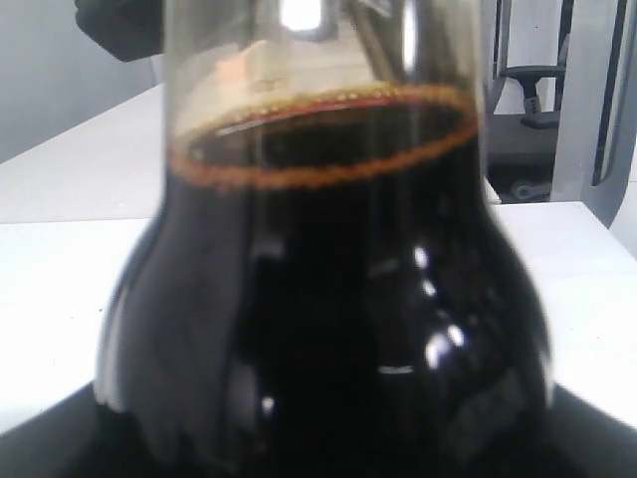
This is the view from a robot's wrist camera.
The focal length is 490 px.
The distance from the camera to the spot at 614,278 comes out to 348 mm.
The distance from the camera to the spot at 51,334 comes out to 340 mm.
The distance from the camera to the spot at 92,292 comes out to 384 mm.
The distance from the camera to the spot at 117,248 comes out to 452 mm.
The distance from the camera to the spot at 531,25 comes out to 2088 mm.
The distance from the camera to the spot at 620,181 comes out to 1015 mm.
